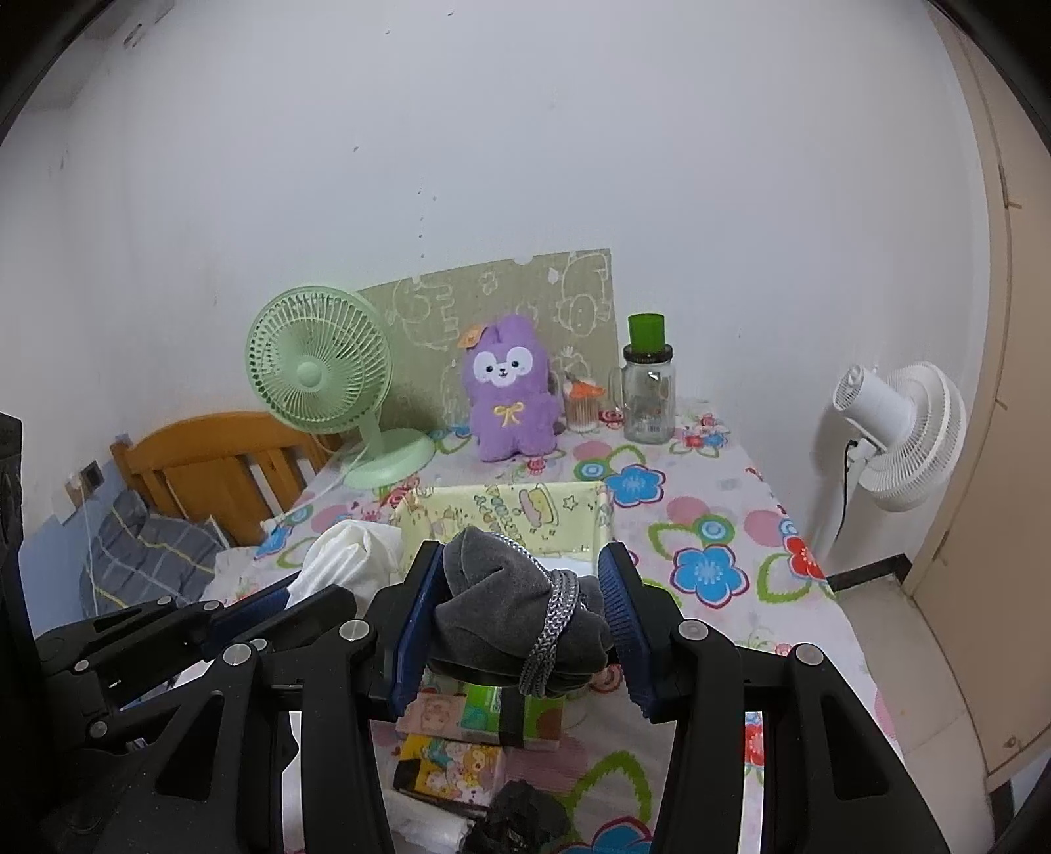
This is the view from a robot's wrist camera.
I need the width of the purple plush.
about 12.5 centimetres

Tell me: the dark grey cloth @ column 487, row 630 or the purple plush, which is nearer the camera?
the dark grey cloth

